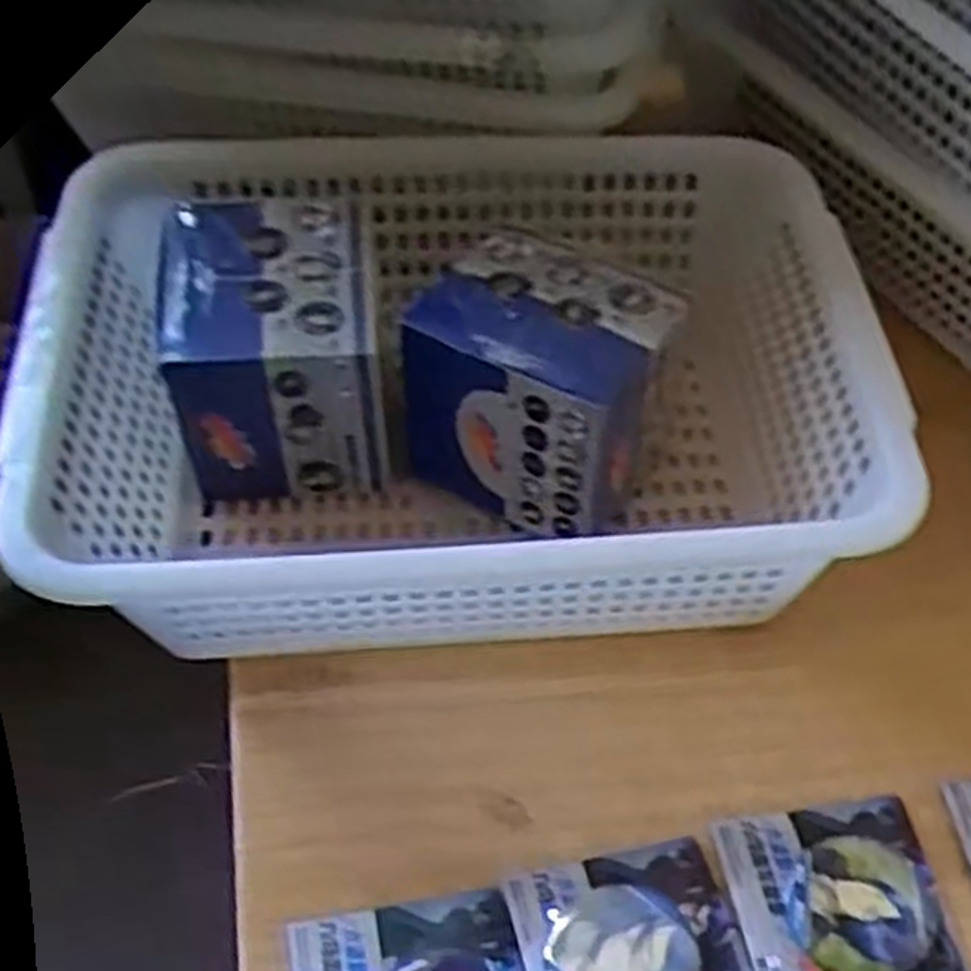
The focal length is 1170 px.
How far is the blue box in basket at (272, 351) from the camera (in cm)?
54.8
